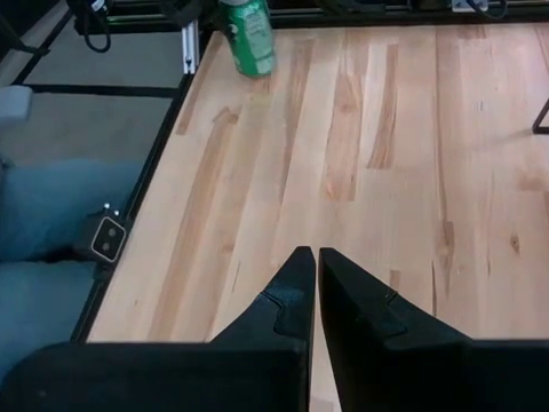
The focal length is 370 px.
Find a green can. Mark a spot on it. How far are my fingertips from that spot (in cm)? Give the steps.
Where the fingertips would meet: pixel (323, 266), depth ≈ 10.9 cm
Green can: pixel (245, 16), depth ≈ 47.3 cm
Ahead = object depth - fingertip depth = 47.3 - 10.9 = 36.4 cm
Right of the fingertips ≈ -6.4 cm
Down from the fingertips ≈ -25.8 cm
Straight-line distance = √(ahead² + right² + down²) = √(36.4² + (-6.4)² + (-25.8)²) = 45.1 cm
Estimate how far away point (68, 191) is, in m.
0.562
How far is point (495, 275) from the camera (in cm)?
37.6
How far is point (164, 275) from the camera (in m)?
0.433
